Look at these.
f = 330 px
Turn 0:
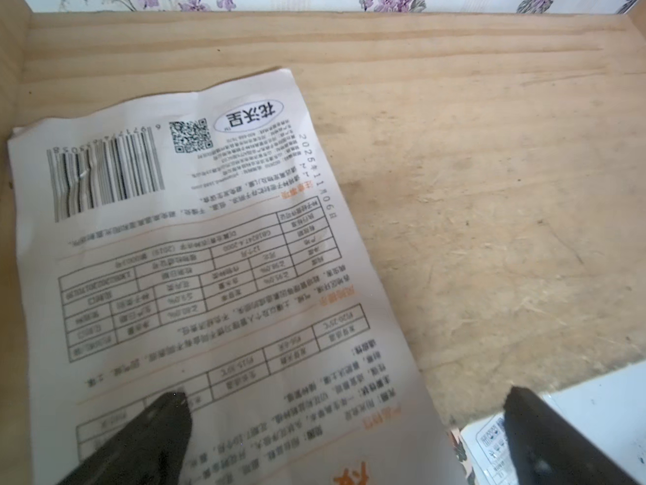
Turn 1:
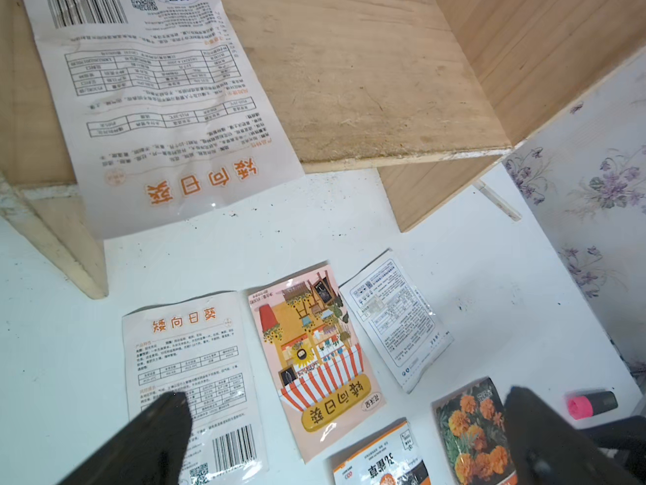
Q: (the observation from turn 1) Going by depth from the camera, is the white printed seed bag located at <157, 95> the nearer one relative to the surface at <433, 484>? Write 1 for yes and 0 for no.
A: 1
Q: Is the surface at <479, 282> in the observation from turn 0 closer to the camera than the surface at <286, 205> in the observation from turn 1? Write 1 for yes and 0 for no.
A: 1
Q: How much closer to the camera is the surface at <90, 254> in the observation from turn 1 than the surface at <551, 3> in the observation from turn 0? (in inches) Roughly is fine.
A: 3 inches
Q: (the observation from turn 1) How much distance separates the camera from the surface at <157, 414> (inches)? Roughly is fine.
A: Around 3 inches
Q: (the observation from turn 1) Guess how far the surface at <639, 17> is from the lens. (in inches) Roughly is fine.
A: Around 8 inches
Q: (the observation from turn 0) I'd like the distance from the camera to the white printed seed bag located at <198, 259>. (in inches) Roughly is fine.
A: Around 5 inches
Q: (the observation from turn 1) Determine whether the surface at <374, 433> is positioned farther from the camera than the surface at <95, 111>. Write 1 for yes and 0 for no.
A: 1
